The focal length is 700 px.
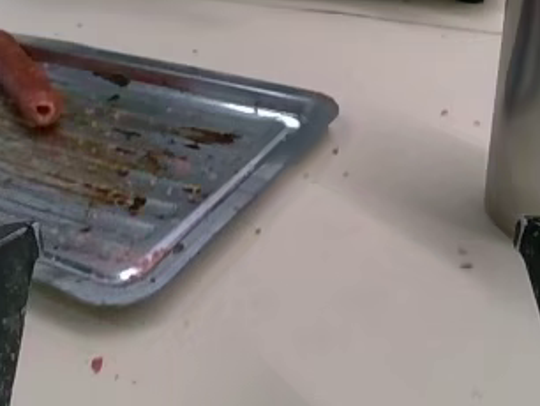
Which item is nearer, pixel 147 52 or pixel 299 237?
pixel 299 237

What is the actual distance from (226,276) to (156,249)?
0.87 inches

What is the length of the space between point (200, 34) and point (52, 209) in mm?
197

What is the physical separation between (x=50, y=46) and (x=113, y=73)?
0.133ft

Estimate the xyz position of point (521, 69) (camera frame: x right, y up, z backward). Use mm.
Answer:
(71, 38, -201)

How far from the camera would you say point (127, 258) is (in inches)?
7.87

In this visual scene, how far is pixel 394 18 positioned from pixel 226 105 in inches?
6.45

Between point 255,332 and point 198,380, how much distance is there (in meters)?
0.022

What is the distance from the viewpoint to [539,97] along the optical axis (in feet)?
0.649

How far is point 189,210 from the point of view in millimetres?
225

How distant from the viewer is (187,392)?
0.542 feet

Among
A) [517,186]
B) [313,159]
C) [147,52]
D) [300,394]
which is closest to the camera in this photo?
[300,394]

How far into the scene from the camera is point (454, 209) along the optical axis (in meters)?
0.240

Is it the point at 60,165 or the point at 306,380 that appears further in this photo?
the point at 60,165

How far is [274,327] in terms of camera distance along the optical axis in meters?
0.186

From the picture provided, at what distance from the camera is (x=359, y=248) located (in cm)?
21.9

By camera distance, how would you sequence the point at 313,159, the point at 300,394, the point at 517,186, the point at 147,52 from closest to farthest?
1. the point at 300,394
2. the point at 517,186
3. the point at 313,159
4. the point at 147,52

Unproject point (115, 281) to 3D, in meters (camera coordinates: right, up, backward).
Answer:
(-0.042, -0.021, -0.188)

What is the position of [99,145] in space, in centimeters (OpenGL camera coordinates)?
(-6.5, 2.2, -26.7)

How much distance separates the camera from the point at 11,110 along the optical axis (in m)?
0.293

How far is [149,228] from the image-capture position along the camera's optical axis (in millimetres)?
216

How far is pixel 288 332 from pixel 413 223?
70mm

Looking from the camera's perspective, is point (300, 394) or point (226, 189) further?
point (226, 189)
